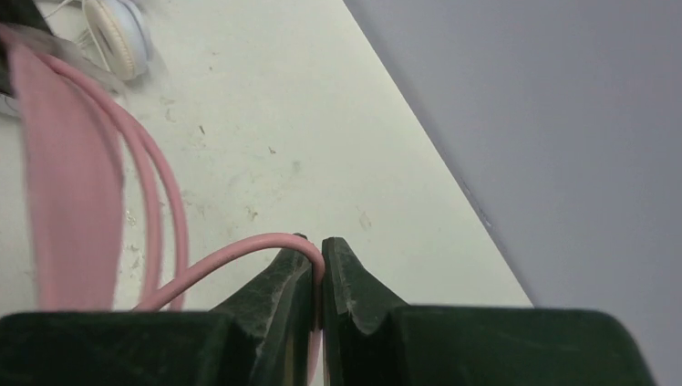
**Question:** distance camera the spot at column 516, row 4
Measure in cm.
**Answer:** 51.3cm.

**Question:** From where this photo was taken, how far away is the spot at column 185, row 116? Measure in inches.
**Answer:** 19.1in.

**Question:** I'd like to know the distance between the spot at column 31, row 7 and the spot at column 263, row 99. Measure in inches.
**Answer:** 16.4in.

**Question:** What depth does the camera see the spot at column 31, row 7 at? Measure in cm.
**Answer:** 13.7cm.

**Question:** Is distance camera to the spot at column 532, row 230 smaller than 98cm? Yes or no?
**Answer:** Yes.

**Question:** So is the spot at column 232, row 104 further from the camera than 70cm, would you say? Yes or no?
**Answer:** No.

